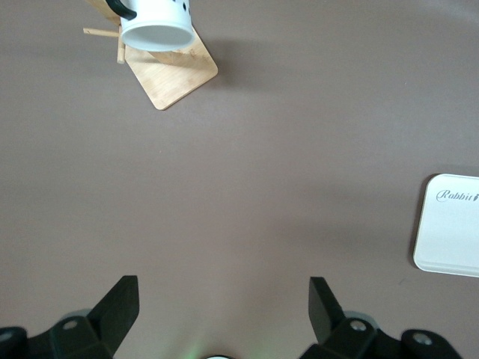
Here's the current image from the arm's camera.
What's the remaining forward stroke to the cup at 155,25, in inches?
7.8 in
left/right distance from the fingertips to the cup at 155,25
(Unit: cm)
9.3 cm to the left
